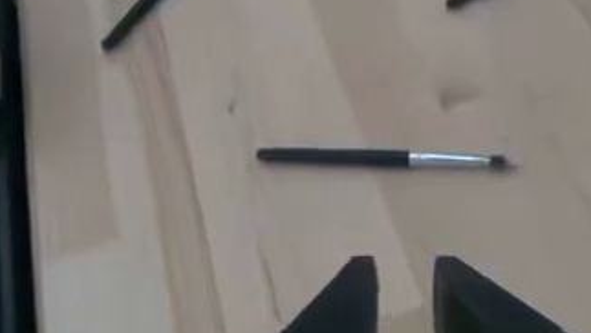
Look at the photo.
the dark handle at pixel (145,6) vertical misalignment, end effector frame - Up by 0.028 meters.
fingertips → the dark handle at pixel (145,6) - 0.356 meters.
